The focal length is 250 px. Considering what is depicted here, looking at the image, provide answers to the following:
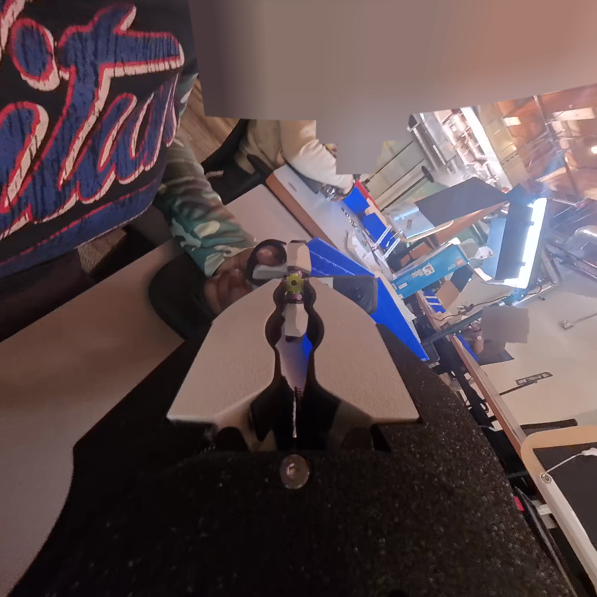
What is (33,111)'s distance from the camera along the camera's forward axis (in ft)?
0.397

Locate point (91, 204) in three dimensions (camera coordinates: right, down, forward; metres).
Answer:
(-0.146, -0.066, 0.176)

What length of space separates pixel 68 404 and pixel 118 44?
20.9cm

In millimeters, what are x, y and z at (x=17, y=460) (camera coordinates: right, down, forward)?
(-144, 83, 128)

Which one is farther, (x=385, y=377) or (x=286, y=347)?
(x=286, y=347)

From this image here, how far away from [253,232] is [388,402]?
0.438m

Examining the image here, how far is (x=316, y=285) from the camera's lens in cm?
12.0

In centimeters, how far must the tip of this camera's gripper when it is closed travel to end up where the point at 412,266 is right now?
87.2

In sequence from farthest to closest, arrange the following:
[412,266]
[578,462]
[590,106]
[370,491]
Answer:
[590,106] → [412,266] → [578,462] → [370,491]

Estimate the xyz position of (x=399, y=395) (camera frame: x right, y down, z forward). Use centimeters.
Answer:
(2.8, 2.7, 7.0)

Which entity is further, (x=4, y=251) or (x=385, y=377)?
(x=4, y=251)

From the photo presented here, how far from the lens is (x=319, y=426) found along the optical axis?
23.3cm

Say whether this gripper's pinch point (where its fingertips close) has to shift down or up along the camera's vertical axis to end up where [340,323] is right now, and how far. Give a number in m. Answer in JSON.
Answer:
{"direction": "down", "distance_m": 0.018}

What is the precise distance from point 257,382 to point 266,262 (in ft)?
0.449

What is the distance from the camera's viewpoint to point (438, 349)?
2.307 meters

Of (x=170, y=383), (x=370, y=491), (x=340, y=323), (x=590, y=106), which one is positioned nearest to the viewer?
(x=370, y=491)

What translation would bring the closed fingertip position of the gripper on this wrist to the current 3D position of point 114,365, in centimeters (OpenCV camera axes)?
(-13.3, 5.7, 3.9)

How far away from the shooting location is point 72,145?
0.473 feet

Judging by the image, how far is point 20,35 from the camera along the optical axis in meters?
0.105

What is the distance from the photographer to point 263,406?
0.230 ft

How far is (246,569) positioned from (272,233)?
0.522 meters

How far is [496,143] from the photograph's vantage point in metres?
3.875

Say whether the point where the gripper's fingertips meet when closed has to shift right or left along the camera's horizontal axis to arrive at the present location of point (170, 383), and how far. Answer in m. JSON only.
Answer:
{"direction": "left", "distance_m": 0.035}

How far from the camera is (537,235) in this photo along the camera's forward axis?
2.456ft

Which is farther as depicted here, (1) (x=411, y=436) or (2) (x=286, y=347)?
(2) (x=286, y=347)

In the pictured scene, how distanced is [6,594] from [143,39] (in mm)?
282

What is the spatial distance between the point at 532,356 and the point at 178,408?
5.856 metres
